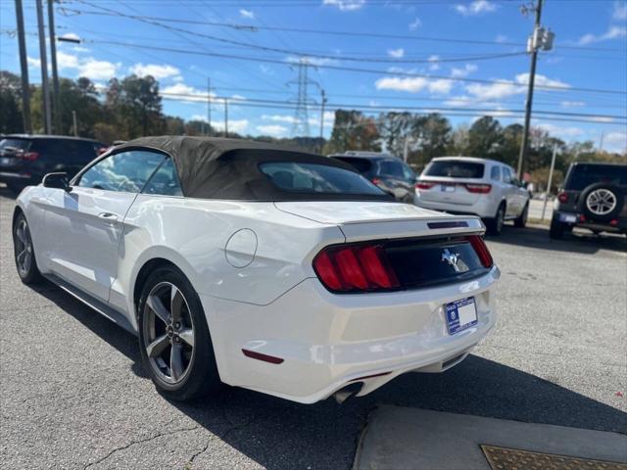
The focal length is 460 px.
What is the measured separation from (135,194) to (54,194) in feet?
4.66

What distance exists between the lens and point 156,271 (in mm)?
2773

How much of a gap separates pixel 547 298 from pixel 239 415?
4.40 metres

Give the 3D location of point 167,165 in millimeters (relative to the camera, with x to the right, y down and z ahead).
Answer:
(-1016, -479, 3199)

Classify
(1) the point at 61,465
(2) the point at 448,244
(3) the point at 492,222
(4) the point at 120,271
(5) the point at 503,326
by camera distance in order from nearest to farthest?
(1) the point at 61,465, (2) the point at 448,244, (4) the point at 120,271, (5) the point at 503,326, (3) the point at 492,222

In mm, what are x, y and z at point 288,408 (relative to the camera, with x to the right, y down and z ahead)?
(-149, 1039, 2754)

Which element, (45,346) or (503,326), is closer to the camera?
(45,346)

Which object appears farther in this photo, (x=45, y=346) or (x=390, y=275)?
(x=45, y=346)

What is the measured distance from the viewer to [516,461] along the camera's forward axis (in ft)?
7.75

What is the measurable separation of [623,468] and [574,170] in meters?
9.55

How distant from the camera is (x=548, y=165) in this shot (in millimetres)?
77625

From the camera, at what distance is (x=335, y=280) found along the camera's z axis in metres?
2.10

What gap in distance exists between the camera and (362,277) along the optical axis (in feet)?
7.09

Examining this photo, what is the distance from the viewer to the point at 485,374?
3.38 meters

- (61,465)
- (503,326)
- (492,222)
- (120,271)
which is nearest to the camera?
(61,465)

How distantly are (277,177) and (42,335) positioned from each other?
2.25 metres

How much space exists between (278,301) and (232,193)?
34.9 inches

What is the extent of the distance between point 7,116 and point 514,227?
6986cm

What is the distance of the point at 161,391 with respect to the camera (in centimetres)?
277

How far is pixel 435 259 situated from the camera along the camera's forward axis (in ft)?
8.15

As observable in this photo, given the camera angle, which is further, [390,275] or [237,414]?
[237,414]

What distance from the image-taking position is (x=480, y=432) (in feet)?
8.59

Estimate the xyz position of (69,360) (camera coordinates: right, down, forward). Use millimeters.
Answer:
(-1694, 873, 3195)
